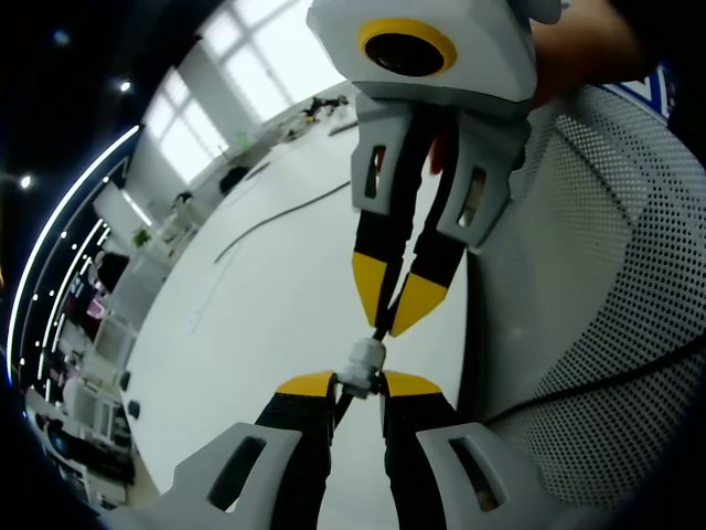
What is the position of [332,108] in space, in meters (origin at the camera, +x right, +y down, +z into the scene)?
(-0.160, -1.035, 1.272)

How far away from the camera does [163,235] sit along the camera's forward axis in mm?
2492

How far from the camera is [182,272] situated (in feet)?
2.475

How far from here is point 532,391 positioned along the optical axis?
0.152m

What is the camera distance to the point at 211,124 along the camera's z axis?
2137 millimetres

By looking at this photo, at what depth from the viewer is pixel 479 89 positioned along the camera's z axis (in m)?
0.053

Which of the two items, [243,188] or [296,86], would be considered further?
[296,86]

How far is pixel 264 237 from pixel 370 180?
0.515 m

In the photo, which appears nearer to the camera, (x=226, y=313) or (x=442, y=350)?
(x=442, y=350)

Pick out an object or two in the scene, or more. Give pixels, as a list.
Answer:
- white cable gland (362,362)

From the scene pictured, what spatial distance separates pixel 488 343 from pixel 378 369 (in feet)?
0.526

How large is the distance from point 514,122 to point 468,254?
0.241 m

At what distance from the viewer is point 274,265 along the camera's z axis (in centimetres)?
46.1

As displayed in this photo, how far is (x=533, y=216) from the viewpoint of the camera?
265 mm

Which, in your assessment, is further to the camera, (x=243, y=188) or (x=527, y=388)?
(x=243, y=188)

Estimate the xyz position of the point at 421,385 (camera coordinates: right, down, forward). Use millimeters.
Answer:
(28, 50, 87)

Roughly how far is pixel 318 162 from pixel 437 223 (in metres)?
0.764

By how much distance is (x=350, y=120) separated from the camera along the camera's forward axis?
3.169 feet
